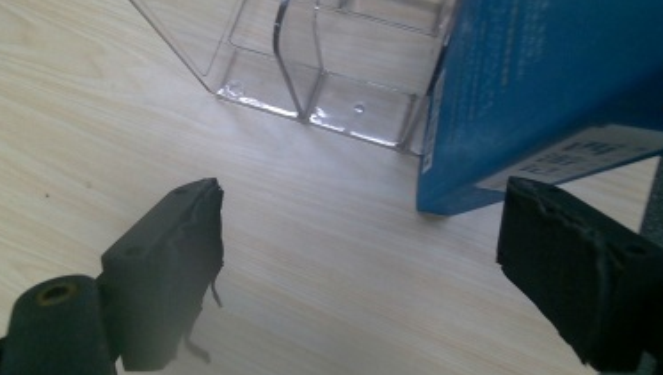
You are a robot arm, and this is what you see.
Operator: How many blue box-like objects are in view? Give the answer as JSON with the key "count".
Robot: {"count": 1}
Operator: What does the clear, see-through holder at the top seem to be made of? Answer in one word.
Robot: Plastic
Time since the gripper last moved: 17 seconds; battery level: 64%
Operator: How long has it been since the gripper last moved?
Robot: 17 seconds
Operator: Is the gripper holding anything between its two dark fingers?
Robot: No, nothing is gripped.
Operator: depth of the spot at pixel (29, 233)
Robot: 11.9 inches.
